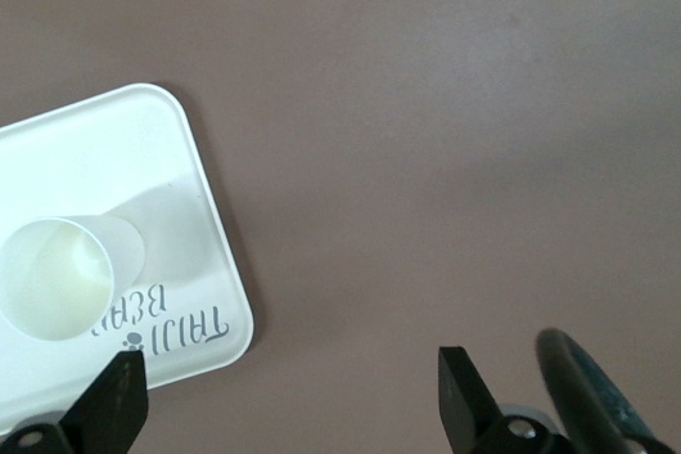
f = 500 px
Hand cam up/down from the gripper axis for the tray near (186, 185): Up
the cup near (54, 275) horizontal offset from tool tip: 0.175 m to the left
sideways alignment to the tray near (186, 185): 0.091 m to the left
